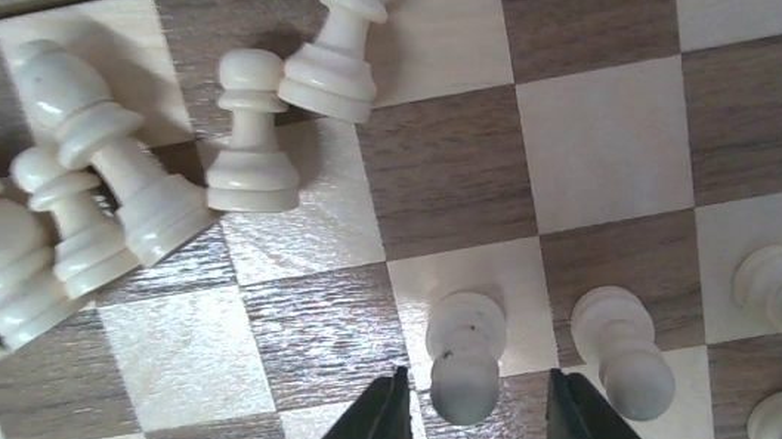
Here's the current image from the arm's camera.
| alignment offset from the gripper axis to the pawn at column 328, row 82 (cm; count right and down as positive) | -2.4, -4.9 |
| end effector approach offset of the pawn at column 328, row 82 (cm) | 1.9 |
